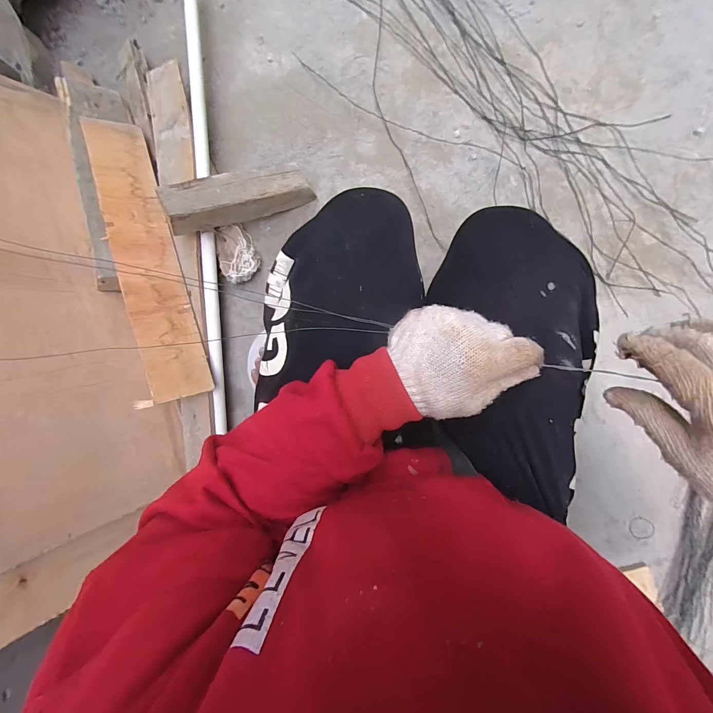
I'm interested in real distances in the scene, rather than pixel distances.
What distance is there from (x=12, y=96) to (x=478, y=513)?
2.789 ft

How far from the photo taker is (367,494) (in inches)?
11.19

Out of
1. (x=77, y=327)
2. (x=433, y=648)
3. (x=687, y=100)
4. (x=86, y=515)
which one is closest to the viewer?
(x=433, y=648)

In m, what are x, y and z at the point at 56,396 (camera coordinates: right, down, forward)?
(-0.408, 0.055, 0.470)

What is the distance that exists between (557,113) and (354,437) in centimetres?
67.1

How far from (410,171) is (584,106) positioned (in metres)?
0.32

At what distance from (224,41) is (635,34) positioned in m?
0.72

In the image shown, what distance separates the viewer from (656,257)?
0.58m

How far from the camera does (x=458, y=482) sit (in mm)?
293

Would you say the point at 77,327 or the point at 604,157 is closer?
the point at 77,327

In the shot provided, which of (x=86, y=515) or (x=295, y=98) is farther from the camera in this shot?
(x=295, y=98)

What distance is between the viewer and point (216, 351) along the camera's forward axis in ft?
1.88

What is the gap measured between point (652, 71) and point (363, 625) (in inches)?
35.36

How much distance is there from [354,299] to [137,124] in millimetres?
586

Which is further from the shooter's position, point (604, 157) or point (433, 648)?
point (604, 157)

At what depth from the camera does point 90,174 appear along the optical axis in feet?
1.76

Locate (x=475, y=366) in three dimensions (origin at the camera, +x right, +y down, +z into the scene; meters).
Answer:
(0.085, 0.007, 0.249)

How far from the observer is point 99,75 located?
2.096ft

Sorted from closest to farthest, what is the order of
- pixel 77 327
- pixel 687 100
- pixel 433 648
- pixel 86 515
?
pixel 433 648 < pixel 86 515 < pixel 77 327 < pixel 687 100

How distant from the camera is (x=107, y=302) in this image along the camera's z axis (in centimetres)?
54.5

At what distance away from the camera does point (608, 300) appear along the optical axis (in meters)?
0.58

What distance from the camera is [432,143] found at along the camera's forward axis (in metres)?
0.61

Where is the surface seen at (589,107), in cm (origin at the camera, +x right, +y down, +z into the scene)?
(39.9, -42.5, 59.2)
